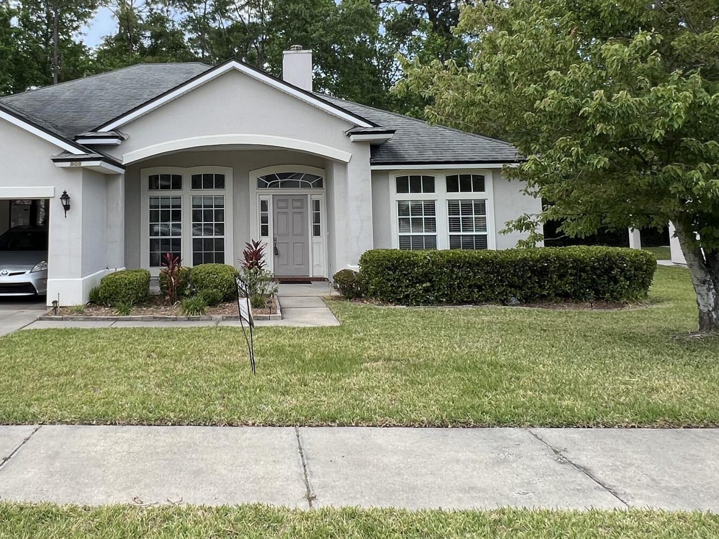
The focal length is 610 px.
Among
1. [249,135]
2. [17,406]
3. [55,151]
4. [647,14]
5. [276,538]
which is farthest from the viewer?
[249,135]

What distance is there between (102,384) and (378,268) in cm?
687

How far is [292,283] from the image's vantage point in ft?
50.7

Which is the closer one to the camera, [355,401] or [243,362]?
[355,401]

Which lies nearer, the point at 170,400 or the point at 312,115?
the point at 170,400

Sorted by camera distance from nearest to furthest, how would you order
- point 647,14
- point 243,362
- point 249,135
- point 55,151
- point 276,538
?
point 276,538 → point 243,362 → point 647,14 → point 55,151 → point 249,135

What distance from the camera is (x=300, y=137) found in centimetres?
1322

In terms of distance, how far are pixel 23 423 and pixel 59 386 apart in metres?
1.05

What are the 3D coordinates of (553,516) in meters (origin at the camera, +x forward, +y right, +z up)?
(4.36, 1.06, -1.38)

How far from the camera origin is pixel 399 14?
1309 inches

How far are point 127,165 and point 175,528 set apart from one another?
432 inches

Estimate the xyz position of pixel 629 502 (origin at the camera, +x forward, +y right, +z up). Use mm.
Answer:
(4677, 1582, -1359)

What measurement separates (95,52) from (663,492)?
33.4m

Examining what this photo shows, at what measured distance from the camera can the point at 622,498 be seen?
15.5ft

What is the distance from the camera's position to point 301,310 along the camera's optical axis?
455 inches

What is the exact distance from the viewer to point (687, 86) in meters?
7.84

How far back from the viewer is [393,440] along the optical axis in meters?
5.50

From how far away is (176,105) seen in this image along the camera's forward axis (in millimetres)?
12814

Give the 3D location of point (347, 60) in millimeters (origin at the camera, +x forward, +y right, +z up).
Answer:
(30279, -724, 10735)

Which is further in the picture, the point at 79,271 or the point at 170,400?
the point at 79,271

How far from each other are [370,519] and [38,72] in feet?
110

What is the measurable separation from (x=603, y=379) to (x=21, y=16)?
33854 mm

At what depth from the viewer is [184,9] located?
2995 centimetres
